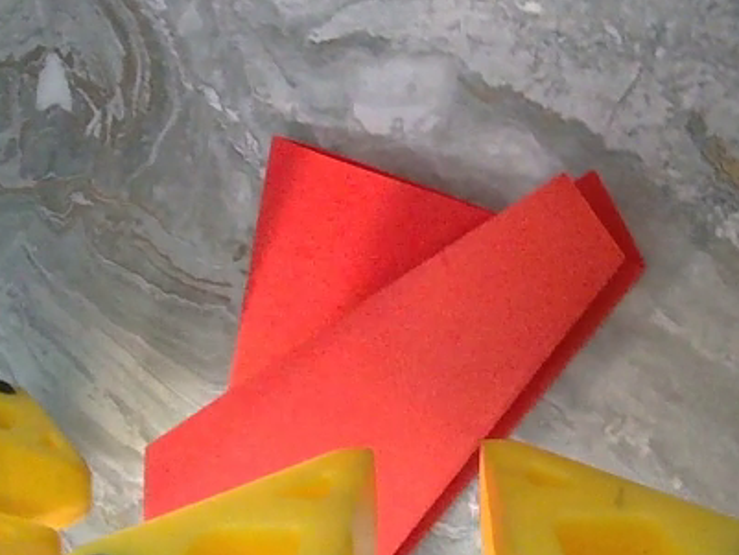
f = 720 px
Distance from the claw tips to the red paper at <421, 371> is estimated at 33 mm.
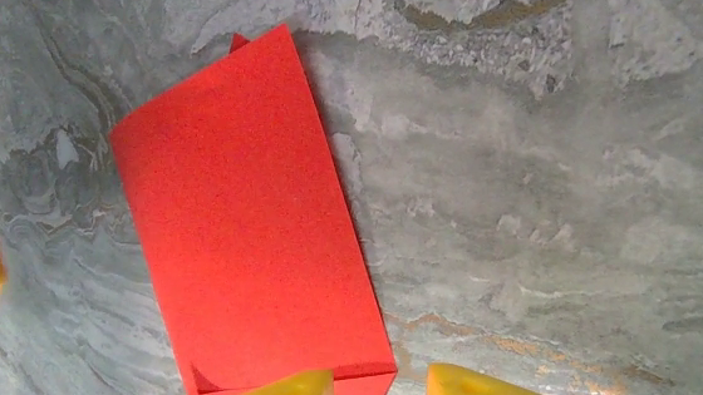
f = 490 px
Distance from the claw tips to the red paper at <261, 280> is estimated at 74 mm.
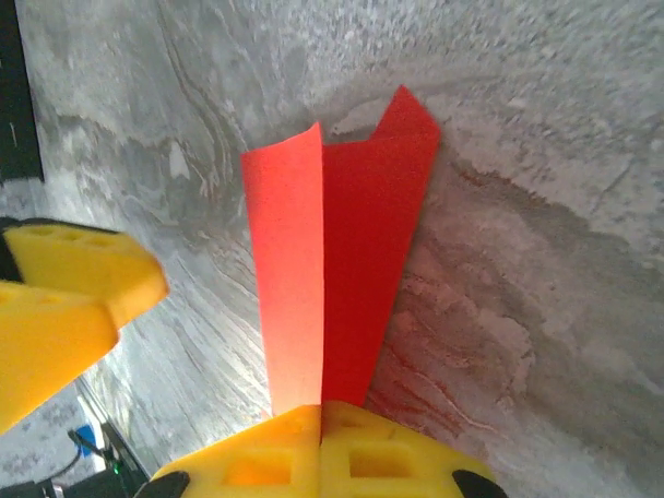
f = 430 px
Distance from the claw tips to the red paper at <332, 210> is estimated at 54 mm.
